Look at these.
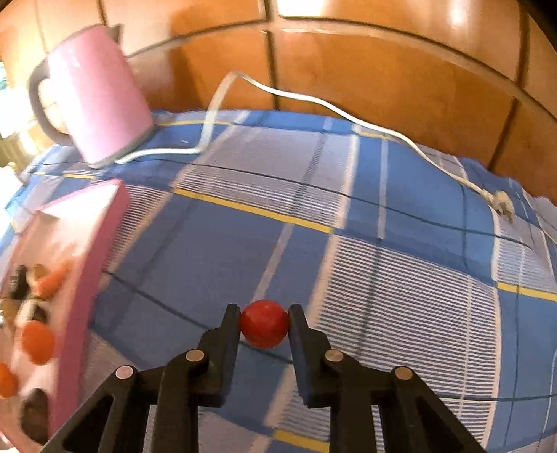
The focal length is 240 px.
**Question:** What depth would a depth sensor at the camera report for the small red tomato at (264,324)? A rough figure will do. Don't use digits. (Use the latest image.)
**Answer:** ten centimetres

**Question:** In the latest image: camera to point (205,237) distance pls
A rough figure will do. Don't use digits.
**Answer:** nineteen centimetres

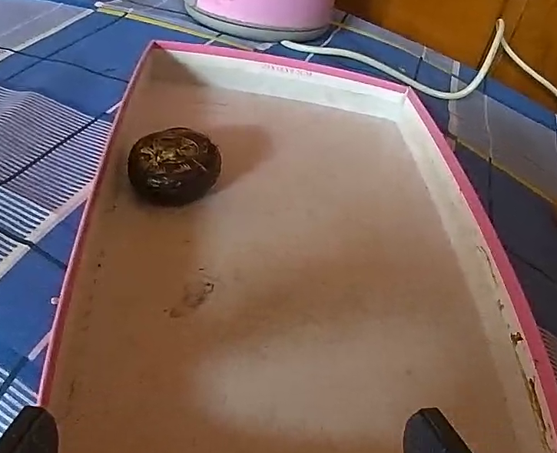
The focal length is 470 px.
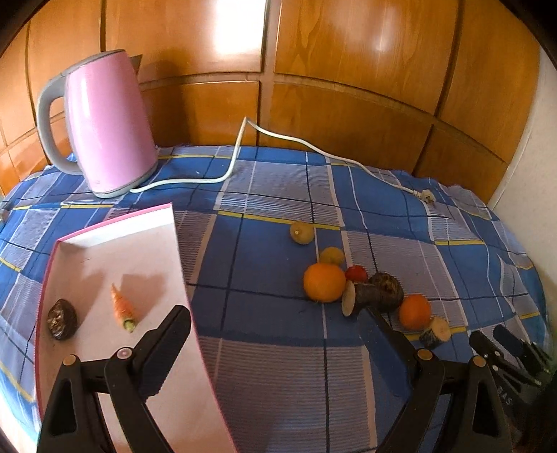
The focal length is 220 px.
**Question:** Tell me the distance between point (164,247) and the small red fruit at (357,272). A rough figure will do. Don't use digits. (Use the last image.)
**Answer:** twenty-one centimetres

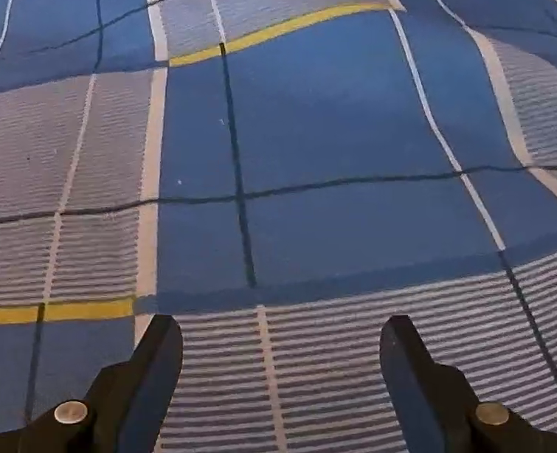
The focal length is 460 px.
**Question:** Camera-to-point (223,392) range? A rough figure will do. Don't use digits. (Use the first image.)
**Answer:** six centimetres

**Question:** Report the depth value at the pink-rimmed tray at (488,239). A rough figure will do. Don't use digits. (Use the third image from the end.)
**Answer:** twenty-two centimetres

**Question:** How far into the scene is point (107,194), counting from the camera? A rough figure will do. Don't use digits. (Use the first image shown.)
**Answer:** twenty-one centimetres

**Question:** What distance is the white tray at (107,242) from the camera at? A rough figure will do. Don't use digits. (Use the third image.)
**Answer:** twenty-two centimetres

